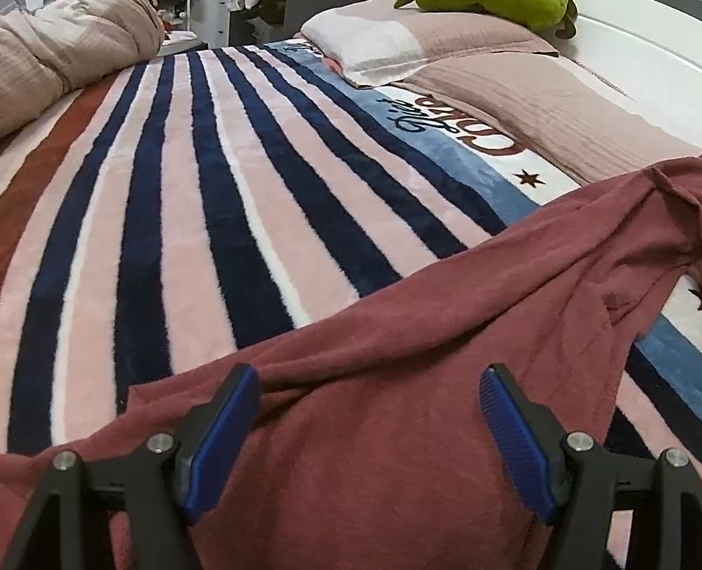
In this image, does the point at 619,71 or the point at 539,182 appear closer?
the point at 539,182

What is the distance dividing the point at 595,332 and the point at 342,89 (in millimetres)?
538

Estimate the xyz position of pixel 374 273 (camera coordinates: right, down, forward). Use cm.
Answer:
(1.5, -0.7, 22.5)

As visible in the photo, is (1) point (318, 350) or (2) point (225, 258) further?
(2) point (225, 258)

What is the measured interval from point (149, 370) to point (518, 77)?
59.4cm

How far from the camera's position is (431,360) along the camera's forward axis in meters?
0.167

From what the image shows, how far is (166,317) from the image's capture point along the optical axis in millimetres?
182

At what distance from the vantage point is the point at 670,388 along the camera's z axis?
0.549 feet

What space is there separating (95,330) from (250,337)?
9.2 centimetres

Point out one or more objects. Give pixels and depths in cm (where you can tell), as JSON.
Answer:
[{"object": "striped blanket", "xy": [195, 204], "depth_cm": 26.6}, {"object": "pillow", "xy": [523, 108], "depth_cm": 42.1}, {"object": "pants", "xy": [434, 299], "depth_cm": 18.7}, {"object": "headboard", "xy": [673, 49]}]

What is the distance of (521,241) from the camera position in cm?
22.0

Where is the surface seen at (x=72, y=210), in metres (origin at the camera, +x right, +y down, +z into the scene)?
(-0.243, -0.061, 0.245)

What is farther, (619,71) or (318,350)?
(619,71)

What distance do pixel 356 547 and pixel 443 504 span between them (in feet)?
0.119

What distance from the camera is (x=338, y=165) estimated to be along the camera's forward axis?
33.2 cm

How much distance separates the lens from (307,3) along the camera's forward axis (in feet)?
3.232

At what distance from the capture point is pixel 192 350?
169 mm

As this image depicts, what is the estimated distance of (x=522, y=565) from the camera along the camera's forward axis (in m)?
0.098
